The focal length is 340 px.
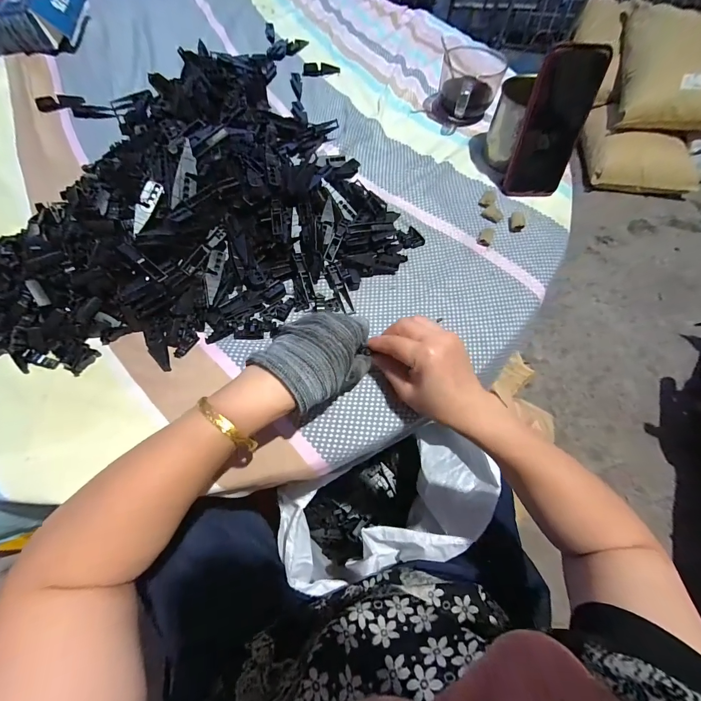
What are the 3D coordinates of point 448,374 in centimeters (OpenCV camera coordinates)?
(8.1, 2.0, 27.9)

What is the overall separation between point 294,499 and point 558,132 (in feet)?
1.90

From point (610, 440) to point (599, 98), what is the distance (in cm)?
200.4

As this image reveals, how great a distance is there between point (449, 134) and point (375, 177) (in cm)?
17.4

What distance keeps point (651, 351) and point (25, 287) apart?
193.1cm

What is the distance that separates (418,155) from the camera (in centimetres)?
52.2

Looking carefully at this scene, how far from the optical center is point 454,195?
47.9cm

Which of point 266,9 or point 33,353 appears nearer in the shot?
point 33,353

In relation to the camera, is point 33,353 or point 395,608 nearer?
point 395,608

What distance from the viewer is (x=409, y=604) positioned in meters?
0.31

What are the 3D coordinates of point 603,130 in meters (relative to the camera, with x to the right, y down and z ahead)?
(1.318, -1.146, 1.757)

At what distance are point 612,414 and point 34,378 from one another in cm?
152.6

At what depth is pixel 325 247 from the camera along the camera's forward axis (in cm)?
39.3

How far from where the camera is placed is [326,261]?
0.40m

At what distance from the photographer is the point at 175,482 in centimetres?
23.9

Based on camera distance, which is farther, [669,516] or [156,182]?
[669,516]

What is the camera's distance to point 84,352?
13.61 inches

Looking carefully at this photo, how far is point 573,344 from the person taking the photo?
1287 mm

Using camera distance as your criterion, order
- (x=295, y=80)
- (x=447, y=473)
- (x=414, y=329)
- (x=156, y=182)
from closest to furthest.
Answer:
(x=414, y=329) → (x=156, y=182) → (x=447, y=473) → (x=295, y=80)

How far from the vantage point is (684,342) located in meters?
1.34

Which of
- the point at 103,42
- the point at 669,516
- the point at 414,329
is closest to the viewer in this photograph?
the point at 414,329

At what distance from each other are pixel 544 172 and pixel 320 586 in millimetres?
615

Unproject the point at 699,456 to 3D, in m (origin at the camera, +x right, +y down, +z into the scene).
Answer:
(1.032, 0.312, 0.996)
